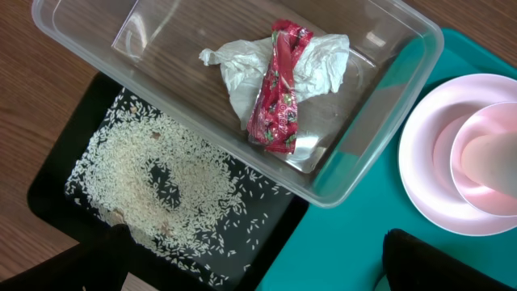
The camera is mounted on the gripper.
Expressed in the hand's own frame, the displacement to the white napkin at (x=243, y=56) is 1.6 cm to the left, 3.7 cm up and 20.2 cm forward.
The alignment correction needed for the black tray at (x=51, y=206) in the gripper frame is 25.0 cm to the left and 13.0 cm down.
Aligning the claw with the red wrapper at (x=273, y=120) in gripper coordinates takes 1.4 cm to the right and 2.1 cm down.
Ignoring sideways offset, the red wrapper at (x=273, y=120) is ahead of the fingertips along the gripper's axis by 18.1 cm.
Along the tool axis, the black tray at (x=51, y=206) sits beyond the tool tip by 17.7 cm.
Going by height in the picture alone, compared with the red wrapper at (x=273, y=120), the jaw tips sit lower.
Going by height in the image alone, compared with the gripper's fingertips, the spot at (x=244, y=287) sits lower.
